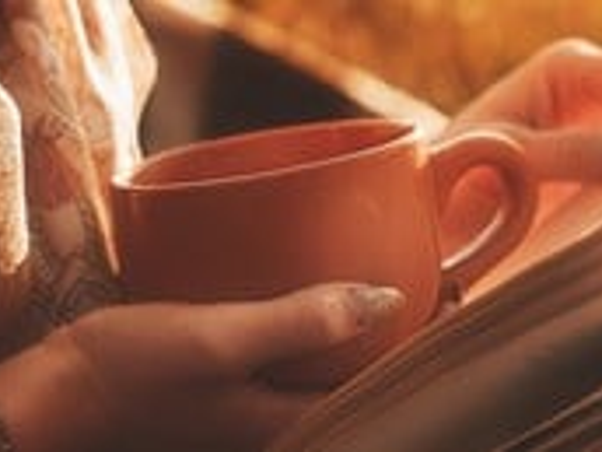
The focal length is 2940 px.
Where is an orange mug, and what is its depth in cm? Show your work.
Position in the image: (316, 222)
Endpoints: (117, 233), (533, 211)
Size in pixels = √((533 − 117)² + (233 − 211)²) = 417 px
True size ≈ 12.0 cm
Distance from the camera = focal length × true size ÷ size in pixels = 2940 × 12.0 ÷ 417 = 84.6 cm
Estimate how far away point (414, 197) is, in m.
0.862
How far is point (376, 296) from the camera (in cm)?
84.5
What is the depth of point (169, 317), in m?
0.855
